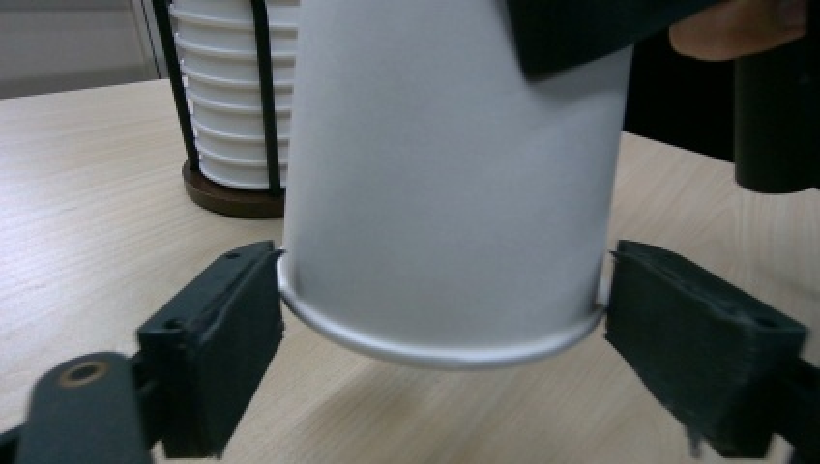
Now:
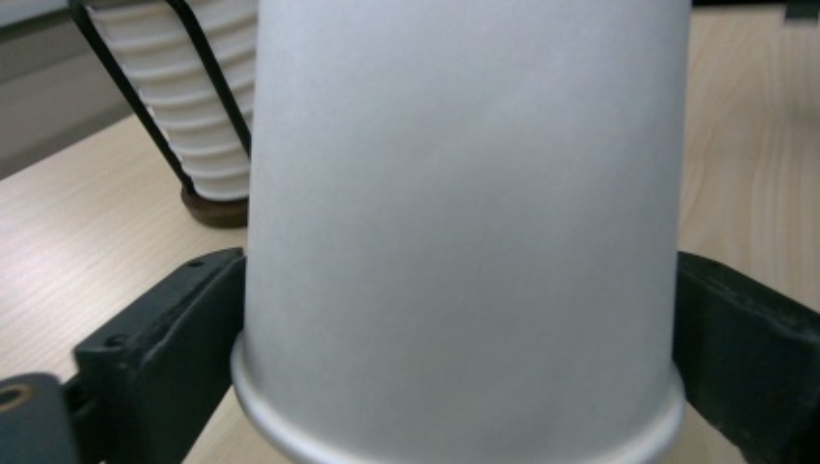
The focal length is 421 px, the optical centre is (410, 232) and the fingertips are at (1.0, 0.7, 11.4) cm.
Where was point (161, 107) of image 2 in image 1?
[198, 80]
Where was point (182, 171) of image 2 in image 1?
[194, 146]
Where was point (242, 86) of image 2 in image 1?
[283, 86]
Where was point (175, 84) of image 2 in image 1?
[221, 64]
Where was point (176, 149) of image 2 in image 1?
[196, 124]
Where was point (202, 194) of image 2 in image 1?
[205, 173]
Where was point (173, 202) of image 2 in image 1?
[171, 172]
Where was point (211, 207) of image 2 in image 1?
[211, 189]
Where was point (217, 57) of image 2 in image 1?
[272, 54]
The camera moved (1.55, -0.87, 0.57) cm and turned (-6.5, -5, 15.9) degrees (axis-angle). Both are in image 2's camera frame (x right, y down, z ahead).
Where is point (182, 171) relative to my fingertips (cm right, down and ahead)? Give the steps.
Same point in image 1: (194, 146)
Lens distortion: small
Corrected for the turn = (194, 146) rotated by (6.5, 5, -15.9) degrees = (213, 157)
Parallax in x = 213 − 182 = 31 px
Pixels from centre = 213 − 410 = -197 px
Depth = (focal length × move right − pixels from centre × move ahead) / parallax = (421 × 1.55 − (-197) × 0.57) / 31 = (652.55 − (-112.29)) / 31 = 764.84 / 31 = 24.7 cm
Right of the camera = (x − centre x) × depth / focal length = (182 − 410) × 24.7 / 421 = -13.4 cm
Down from the camera = (y − centre y) × depth / focal length = (171 − 232) × 24.7 / 421 = -3.6 cm
Offset = (right, down, depth) − fingertips = (-13.4, -3.6, 24.7) − (1.0, 0.7, 11.4) = (-14.4, -4.3, 13.3) cm
If I closed now, would that point be between the fingertips? no
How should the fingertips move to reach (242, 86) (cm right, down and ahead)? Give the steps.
Same point in image 1: (283, 86)
Lens distortion: small
Corrected for the turn = (283, 86) rotated by (6.5, 5, -15.9) degrees = (275, 72)
Parallax in x = 275 − 242 = 33 px
Pixels from centre = 275 − 410 = -135 px
Depth = (focal length × move right − pixels from centre × move ahead) / parallax = (421 × 1.55 − (-135) × 0.57) / 33 = (652.55 − (-76.95)) / 33 = 729.5 / 33 = 22.1 cm
Right of the camera ≈ -8.9 cm
Down from the camera ≈ -7.8 cm
Offset = (right, down, depth) − fingertips = (-8.9, -7.8, 22.1) − (1.0, 0.7, 11.4) = (-9.9, -8.5, 10.7) cm
If I closed now, would that point be between the fingertips? no
